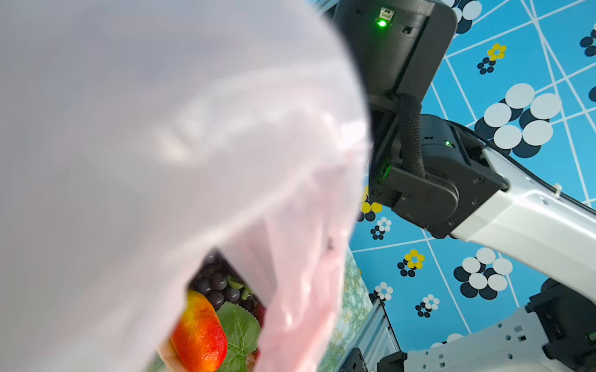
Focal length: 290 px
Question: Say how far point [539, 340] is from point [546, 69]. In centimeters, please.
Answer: about 53.3 cm

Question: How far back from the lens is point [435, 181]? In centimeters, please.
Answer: about 19.8 cm

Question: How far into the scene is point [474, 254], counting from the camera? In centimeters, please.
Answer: about 69.0 cm

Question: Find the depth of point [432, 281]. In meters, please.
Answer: about 0.737 m

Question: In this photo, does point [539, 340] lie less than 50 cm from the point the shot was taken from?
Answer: yes

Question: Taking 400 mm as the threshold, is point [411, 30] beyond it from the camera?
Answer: no

